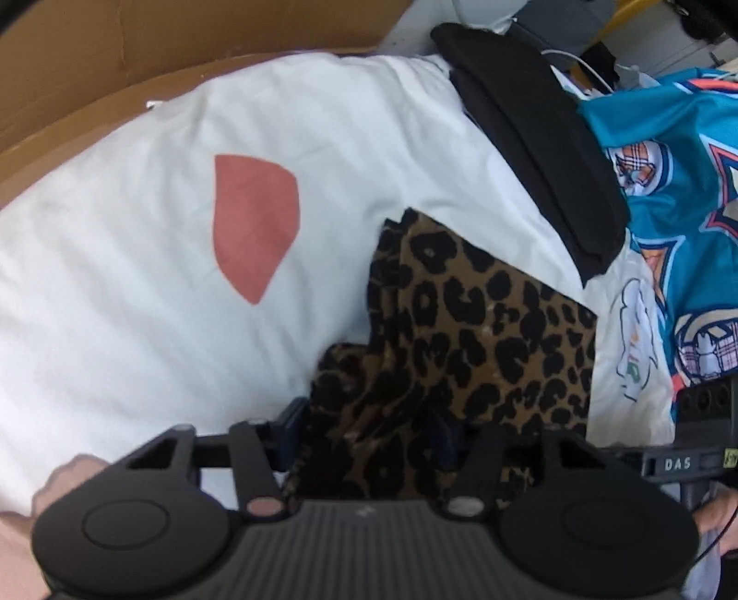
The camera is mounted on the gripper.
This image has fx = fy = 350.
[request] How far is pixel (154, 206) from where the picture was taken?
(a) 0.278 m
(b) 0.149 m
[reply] (b)
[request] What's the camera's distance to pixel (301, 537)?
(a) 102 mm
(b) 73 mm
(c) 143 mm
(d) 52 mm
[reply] (d)
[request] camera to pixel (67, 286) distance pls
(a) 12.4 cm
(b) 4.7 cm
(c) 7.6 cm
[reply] (a)
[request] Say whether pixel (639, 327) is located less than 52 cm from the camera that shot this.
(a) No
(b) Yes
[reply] (b)
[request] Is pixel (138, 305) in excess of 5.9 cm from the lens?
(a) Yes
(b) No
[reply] (a)
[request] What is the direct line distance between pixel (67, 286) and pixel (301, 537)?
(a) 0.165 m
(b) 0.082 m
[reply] (a)
